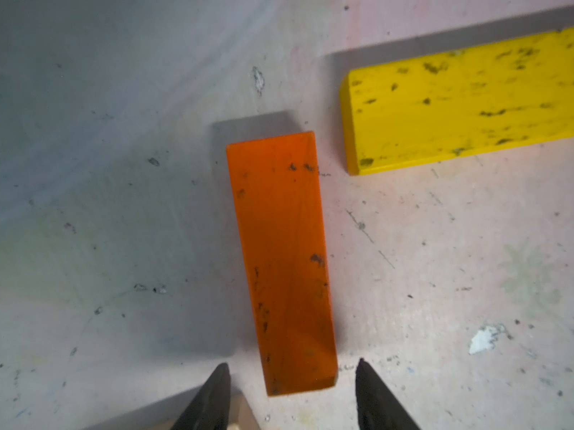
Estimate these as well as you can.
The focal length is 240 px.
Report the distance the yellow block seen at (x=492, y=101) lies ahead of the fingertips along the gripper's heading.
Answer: The approach-axis offset between the TCP and the yellow block seen at (x=492, y=101) is 21 millimetres.
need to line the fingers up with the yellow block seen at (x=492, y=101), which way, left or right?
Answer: Compared with the jaws, the yellow block seen at (x=492, y=101) is off to the right.
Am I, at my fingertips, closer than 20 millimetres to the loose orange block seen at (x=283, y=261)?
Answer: no
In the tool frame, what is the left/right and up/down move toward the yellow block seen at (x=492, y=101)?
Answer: Aligning the claw with the yellow block seen at (x=492, y=101) in the gripper's own frame takes 62 millimetres right and 87 millimetres up.
